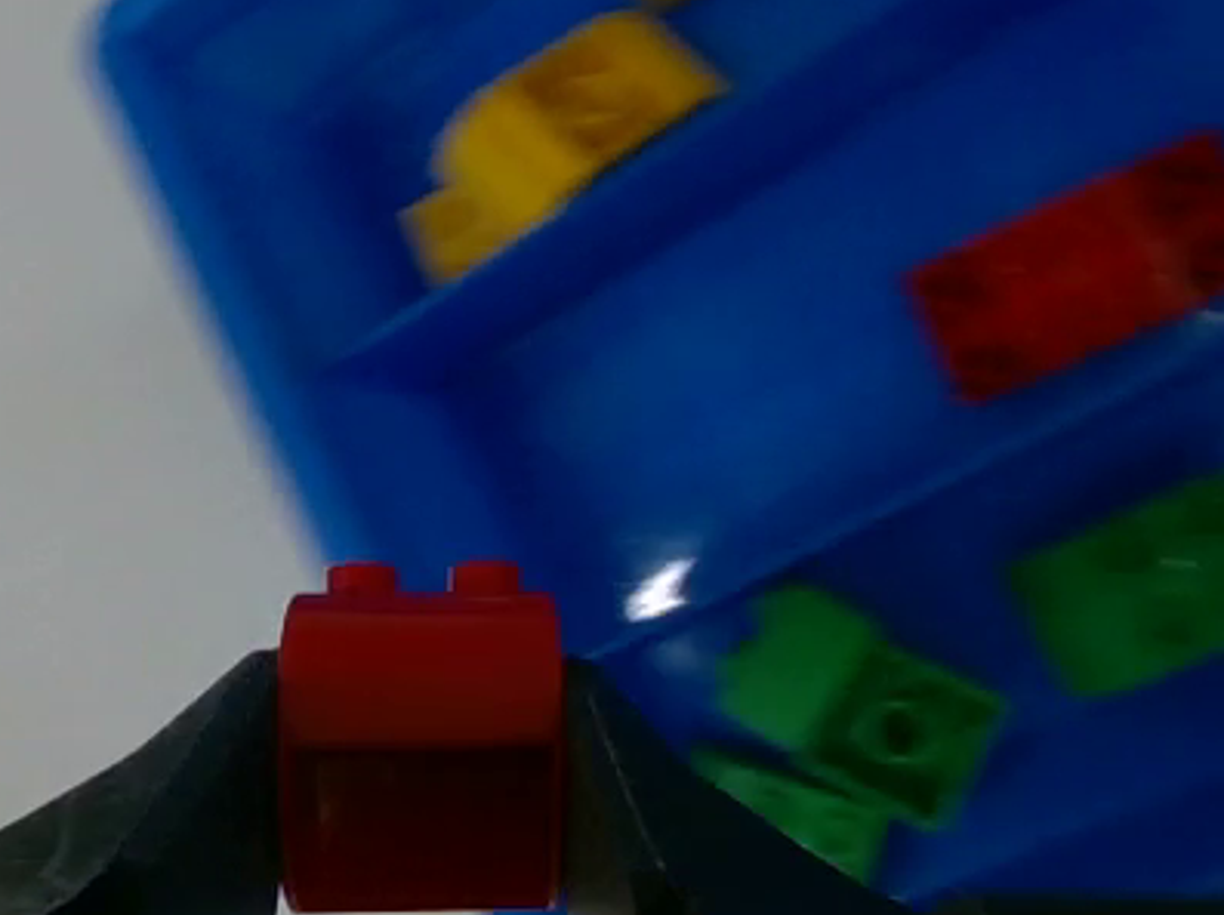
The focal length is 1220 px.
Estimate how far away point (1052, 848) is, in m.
0.26
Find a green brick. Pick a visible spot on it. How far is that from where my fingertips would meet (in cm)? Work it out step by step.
Where the fingertips would meet: pixel (423, 689), depth ≈ 14.9 cm
Green brick: pixel (1179, 580), depth ≈ 24.2 cm
Ahead = object depth − fingertip depth = 24.2 − 14.9 = 9.3 cm
Right of the fingertips ≈ 14.8 cm
Down from the fingertips ≈ -1.0 cm
Straight-line distance = √(ahead² + right² + down²) = √(9.3² + 14.8² + (-1.0)²) = 17.5 cm
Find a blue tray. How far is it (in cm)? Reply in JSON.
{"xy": [679, 405], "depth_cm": 29.9}
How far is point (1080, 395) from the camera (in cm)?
26.0
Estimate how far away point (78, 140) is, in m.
0.38
